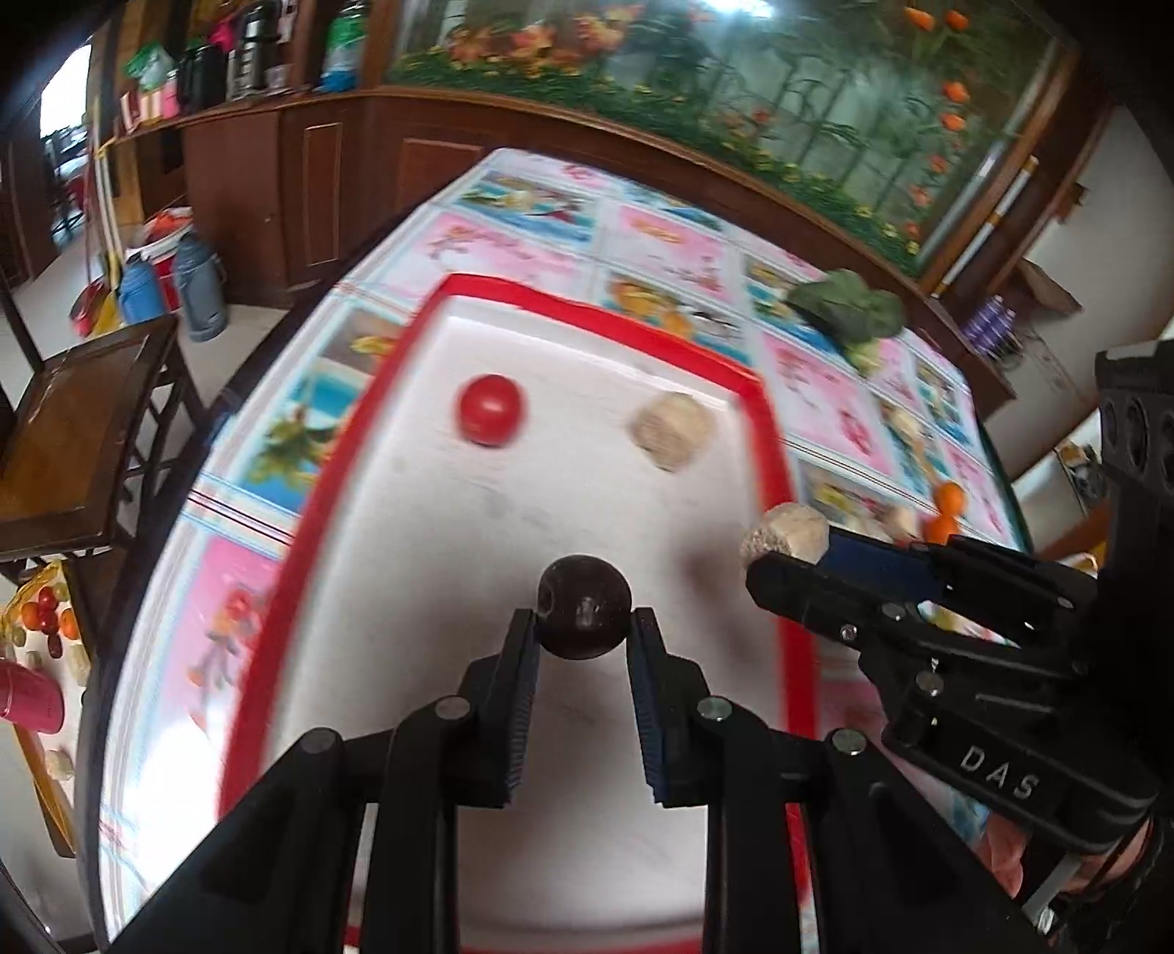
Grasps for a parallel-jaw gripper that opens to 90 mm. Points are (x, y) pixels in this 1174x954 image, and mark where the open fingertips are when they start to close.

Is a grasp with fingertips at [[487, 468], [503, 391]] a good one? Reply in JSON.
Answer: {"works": true}

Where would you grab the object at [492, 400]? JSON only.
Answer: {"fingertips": [[438, 427], [528, 415]]}

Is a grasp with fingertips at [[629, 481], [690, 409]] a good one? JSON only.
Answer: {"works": true}

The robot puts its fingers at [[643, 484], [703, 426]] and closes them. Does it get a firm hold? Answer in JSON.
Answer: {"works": true}

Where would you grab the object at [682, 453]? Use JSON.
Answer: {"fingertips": [[627, 399], [715, 473]]}

